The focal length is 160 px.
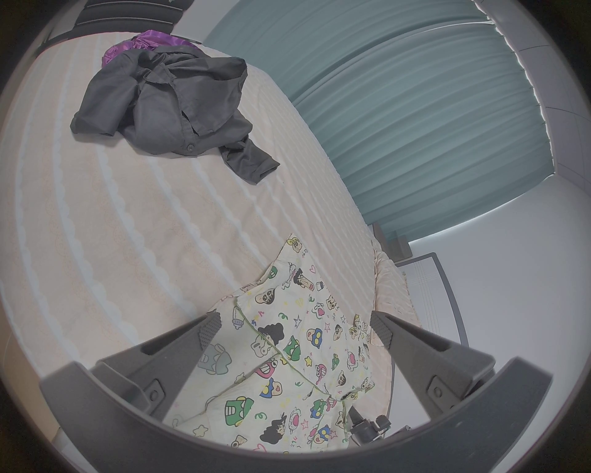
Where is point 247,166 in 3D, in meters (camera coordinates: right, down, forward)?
(-0.109, -0.161, 0.341)

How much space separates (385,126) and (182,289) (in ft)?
5.08

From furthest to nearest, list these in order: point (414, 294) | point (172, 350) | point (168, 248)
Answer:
point (414, 294)
point (168, 248)
point (172, 350)

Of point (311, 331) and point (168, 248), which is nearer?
point (168, 248)

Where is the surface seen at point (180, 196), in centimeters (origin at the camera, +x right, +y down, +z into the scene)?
(-18.0, -6.3, 21.5)

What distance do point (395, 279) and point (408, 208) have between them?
2.637ft

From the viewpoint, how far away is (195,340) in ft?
0.21

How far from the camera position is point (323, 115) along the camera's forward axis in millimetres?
1149

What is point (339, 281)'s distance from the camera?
0.50 metres

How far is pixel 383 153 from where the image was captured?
1138mm

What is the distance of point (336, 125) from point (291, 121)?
2.079 feet

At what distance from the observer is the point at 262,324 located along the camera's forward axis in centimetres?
24.6

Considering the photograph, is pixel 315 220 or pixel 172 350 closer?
pixel 172 350

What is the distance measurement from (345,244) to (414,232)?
1.27 metres

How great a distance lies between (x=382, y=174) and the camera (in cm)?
123.0

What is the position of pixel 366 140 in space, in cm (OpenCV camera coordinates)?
(60.5, -79.9, 113.6)

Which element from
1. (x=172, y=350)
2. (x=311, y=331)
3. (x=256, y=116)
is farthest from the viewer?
(x=256, y=116)

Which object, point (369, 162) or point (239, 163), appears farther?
point (369, 162)

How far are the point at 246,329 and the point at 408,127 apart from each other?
159.3 centimetres

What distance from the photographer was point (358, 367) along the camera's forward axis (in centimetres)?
38.7

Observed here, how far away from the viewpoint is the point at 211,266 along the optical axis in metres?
0.22

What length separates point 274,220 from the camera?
367 millimetres

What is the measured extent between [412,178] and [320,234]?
1.23 meters
